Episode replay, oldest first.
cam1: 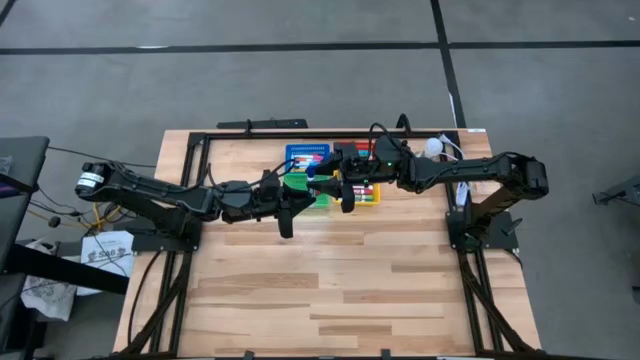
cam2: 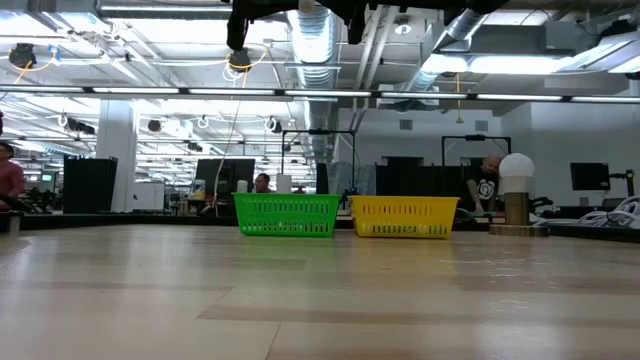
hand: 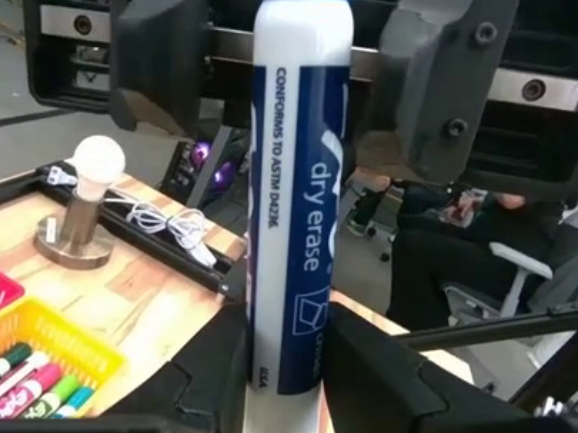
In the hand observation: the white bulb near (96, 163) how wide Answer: 0.074 metres
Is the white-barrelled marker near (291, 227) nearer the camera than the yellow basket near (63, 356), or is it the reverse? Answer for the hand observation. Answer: The white-barrelled marker
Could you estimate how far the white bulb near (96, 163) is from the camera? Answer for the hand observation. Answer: 0.532 metres
